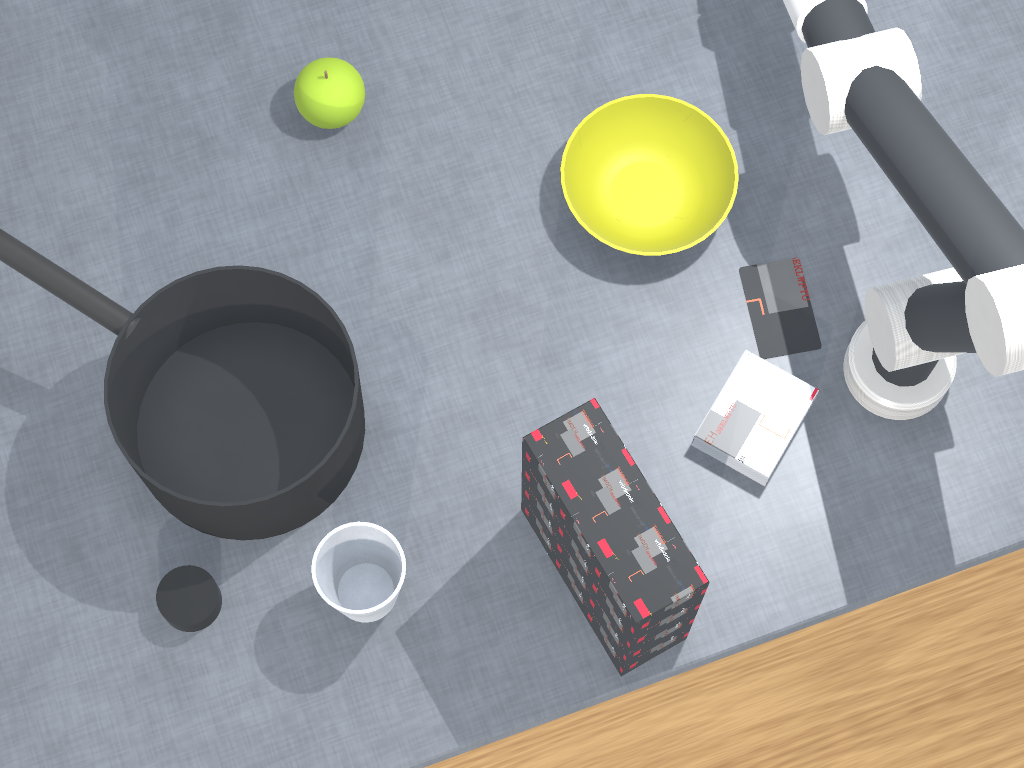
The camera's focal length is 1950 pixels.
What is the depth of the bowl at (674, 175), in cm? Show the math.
Real span ≈ 15.1 cm
Edges: (561, 175), (737, 175)
Span in the image = 737 − 561 = 176 px
Depth = focal length × real span ÷ span in the image = 1950 × 15.1 ÷ 176 = 167.3 cm
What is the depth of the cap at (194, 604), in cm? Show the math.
Real span ≈ 5.4 cm
Edges: (165, 575), (212, 621)
Span in the image = √((212 − 165)² + (621 − 575)²) = 66 px
Depth = focal length × real span ÷ span in the image = 1950 × 5.4 ÷ 66 = 159.5 cm
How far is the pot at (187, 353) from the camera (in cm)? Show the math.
Real span ≈ 18.3 cm
Edges: (105, 406), (301, 282)
Span in the image = √((301 − 105)² + (406 − 282)²) = 232 px
Depth = focal length × real span ÷ span in the image = 1950 × 18.3 ÷ 232 = 153.8 cm
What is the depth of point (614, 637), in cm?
149.4
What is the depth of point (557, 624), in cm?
157.9
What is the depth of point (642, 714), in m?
2.482
